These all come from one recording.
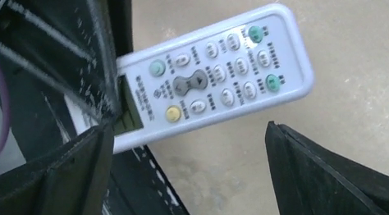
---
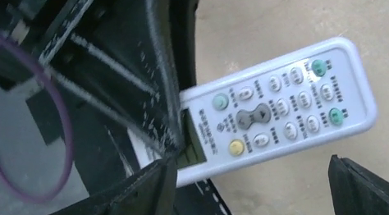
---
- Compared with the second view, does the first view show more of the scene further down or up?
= down
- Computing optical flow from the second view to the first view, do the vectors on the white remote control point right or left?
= left
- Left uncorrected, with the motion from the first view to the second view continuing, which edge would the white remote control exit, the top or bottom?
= bottom
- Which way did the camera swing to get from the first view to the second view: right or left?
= left
